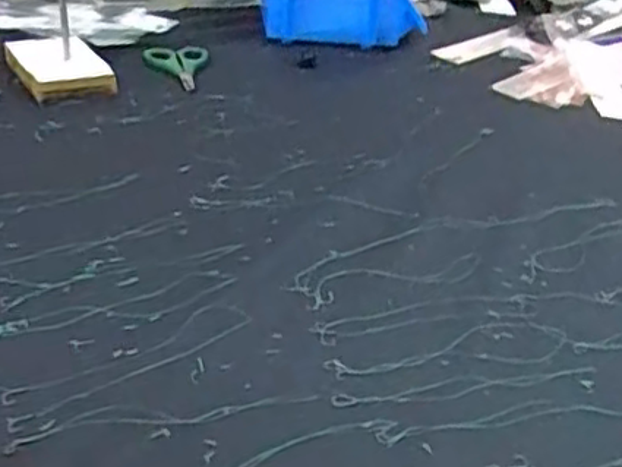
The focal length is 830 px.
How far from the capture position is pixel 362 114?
30.02 inches

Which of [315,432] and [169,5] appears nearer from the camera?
[315,432]

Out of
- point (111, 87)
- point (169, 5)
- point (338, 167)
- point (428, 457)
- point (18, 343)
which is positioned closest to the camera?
point (428, 457)

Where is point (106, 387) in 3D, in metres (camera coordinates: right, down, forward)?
(-0.102, 0.077, 0.416)

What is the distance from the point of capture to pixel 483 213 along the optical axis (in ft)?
2.032

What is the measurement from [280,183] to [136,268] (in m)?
0.151

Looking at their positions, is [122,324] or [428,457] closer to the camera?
[428,457]

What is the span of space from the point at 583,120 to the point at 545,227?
10.03 inches

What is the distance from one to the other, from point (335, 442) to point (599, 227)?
30.9cm

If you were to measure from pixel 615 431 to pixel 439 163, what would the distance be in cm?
30.8

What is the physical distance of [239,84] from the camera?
0.802m

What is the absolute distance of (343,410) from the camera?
432 millimetres

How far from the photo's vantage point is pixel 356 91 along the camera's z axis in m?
0.812

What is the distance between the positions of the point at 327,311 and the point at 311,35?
18.98 inches

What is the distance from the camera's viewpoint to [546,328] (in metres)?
0.510

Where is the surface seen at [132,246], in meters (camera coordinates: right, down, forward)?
(-0.115, 0.009, 0.543)

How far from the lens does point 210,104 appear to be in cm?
75.3

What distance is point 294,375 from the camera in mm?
450

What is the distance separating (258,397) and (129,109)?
0.365 m

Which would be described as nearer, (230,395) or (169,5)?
(230,395)

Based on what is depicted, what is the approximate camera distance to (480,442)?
0.419 meters

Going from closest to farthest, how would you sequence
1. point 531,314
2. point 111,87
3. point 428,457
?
point 428,457
point 531,314
point 111,87

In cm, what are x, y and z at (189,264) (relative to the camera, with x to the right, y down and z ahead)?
(-7.6, 1.9, 52.5)
